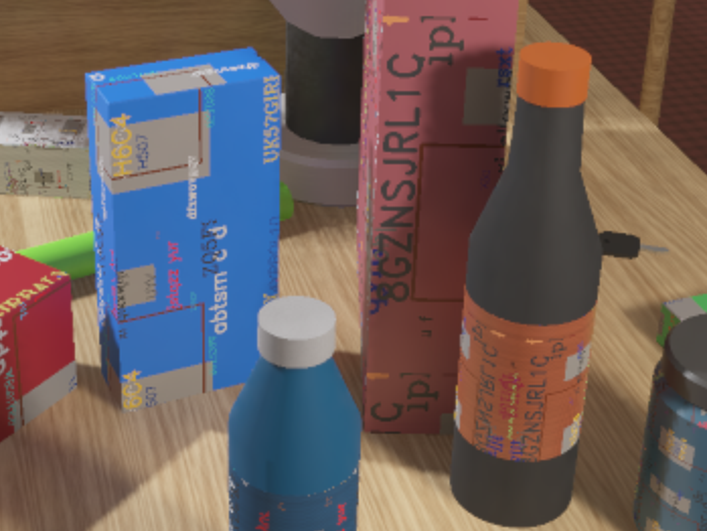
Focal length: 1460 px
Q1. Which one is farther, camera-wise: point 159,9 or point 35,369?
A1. point 159,9

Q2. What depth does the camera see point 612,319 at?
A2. 86.5 centimetres

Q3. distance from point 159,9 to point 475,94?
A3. 44.6 centimetres

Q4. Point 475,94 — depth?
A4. 66.5 centimetres

